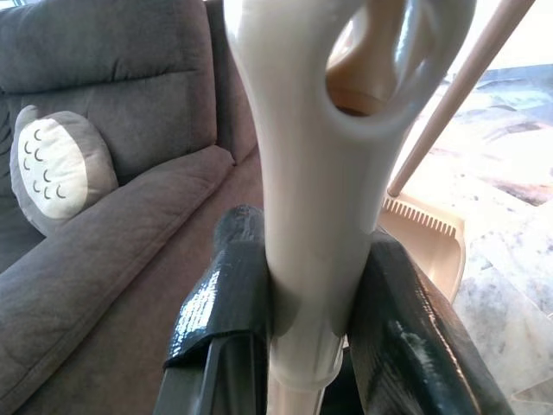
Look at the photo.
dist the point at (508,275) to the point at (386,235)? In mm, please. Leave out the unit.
1153
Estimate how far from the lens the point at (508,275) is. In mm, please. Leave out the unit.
1009
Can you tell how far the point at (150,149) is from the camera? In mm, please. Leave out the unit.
794
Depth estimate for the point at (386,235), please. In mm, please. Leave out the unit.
74
